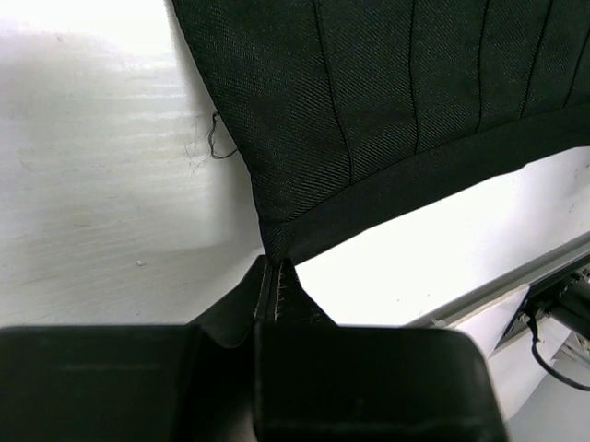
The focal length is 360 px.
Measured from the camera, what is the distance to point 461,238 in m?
0.272

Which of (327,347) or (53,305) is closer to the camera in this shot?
(327,347)

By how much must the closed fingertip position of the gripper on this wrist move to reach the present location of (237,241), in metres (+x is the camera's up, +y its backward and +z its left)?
(0.009, -0.012, 0.017)

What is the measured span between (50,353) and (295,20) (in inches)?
4.80

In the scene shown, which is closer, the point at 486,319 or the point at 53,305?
the point at 53,305

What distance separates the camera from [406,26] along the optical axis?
14.3 centimetres

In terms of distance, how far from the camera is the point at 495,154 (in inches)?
8.47

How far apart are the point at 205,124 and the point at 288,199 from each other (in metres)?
0.046

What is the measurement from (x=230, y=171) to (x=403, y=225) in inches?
4.92

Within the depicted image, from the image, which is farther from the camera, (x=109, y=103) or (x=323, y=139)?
(x=323, y=139)

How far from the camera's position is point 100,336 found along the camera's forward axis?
0.112ft

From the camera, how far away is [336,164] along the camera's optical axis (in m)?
0.160

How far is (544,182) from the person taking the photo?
0.977 feet

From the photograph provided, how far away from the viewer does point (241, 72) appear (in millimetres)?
121

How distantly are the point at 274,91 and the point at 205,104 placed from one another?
0.025m

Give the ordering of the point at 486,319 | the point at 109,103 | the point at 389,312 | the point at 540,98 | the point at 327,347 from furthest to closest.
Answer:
1. the point at 486,319
2. the point at 389,312
3. the point at 540,98
4. the point at 109,103
5. the point at 327,347

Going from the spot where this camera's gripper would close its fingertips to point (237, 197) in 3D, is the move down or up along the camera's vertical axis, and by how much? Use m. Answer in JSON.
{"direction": "up", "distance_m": 0.028}

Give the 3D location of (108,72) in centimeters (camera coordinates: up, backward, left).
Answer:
(4.4, -10.4, 5.2)

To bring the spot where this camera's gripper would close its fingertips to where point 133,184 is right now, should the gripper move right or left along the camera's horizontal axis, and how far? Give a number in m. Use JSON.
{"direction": "left", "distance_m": 0.048}

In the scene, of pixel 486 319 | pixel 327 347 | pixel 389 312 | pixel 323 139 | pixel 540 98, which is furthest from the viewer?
pixel 486 319

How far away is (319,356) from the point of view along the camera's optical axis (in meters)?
0.033

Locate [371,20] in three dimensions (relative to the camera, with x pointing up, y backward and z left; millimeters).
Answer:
(77, -135, -31)

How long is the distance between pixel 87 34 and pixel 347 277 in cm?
17.4

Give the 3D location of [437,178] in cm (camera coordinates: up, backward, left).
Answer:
(2.6, -20.0, -8.3)

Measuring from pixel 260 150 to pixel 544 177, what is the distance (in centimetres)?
26.9

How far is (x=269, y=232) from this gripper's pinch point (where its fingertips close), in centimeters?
1.5

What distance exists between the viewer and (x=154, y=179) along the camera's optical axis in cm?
12.8
